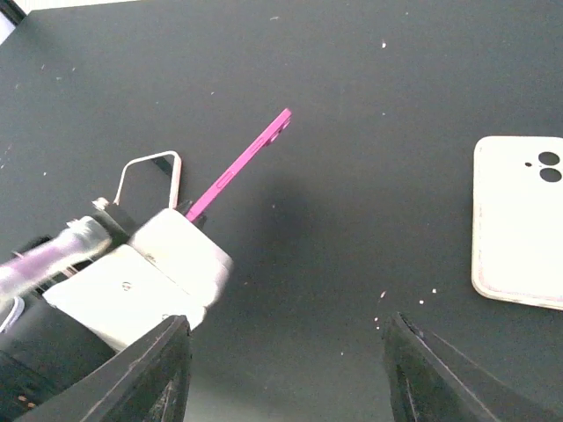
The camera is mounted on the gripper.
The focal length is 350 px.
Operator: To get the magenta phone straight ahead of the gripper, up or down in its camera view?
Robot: Looks like up.
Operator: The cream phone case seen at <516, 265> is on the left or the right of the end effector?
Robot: Confirmed: right.
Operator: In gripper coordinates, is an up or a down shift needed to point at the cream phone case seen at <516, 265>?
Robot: Move the gripper down.
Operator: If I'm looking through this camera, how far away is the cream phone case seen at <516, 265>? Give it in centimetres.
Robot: The depth is 27 cm.
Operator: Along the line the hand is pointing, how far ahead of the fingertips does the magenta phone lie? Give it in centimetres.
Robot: 24 cm.
